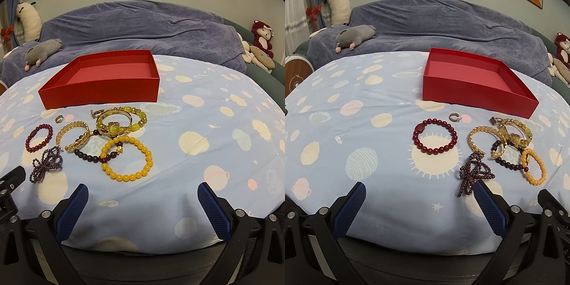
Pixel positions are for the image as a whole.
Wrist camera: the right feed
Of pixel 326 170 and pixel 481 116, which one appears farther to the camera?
pixel 481 116

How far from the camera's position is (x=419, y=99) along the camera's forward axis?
242 millimetres

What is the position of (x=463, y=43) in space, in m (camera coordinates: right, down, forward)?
(0.297, -0.769, 0.820)

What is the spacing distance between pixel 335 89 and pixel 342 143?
7.91 inches

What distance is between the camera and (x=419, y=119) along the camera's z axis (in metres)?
0.210

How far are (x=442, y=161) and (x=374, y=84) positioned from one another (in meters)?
0.235

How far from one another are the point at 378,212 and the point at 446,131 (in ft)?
0.471

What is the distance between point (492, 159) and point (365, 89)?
0.286m

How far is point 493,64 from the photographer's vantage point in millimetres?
357

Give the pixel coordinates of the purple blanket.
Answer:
[439,26]

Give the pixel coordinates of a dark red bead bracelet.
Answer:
(435, 151)

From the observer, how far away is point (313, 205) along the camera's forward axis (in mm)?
111

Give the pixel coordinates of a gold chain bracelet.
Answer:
[471,142]

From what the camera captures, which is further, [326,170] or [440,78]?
[440,78]

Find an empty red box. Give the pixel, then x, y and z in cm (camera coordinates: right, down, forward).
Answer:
[477, 85], at (8.4, -9.5, 20.2)

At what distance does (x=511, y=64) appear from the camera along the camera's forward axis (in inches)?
30.35

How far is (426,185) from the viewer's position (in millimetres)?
147

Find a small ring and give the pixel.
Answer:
(454, 116)

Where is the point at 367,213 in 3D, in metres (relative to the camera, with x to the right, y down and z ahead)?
(-0.064, 0.077, 0.121)

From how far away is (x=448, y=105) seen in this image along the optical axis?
236 millimetres

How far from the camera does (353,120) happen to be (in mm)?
203

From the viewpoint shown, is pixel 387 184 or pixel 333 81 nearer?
pixel 387 184

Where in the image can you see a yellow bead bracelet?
[535,175]
